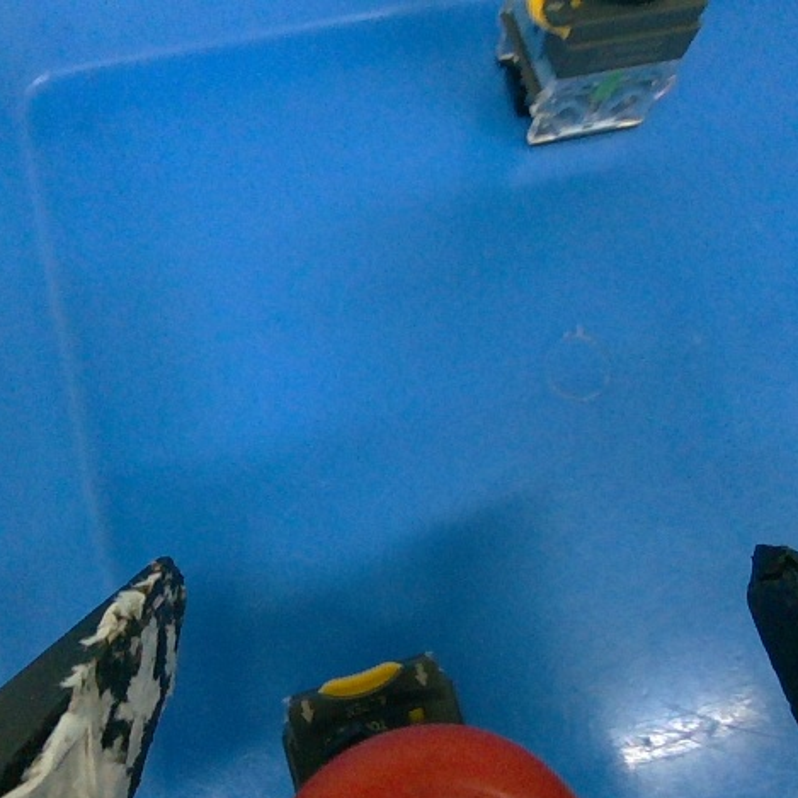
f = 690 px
hey which is nearer the gripper tips, the red button near x=443, y=780 or the box near x=278, y=339? Answer: The red button.
